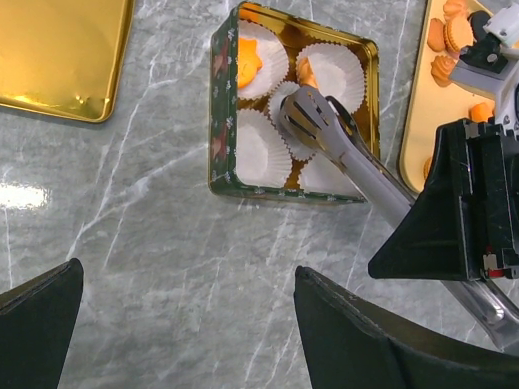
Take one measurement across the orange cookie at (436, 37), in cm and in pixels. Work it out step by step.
Physical size ≈ 4.5 cm
Edge pixels: (436, 18), (436, 51)
Apparent size = 51 − 18 = 33 px
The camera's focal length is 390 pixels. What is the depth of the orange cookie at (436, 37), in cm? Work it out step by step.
Distance from the camera = focal length × physical size ÷ apparent size = 390 × 4.5 ÷ 33 = 53.2 cm
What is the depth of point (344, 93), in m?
0.425
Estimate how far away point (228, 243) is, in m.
0.384
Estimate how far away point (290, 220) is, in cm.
41.4
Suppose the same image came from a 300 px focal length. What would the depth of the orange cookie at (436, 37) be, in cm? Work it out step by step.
Distance from the camera = focal length × physical size ÷ apparent size = 300 × 4.5 ÷ 33 = 40.9 cm
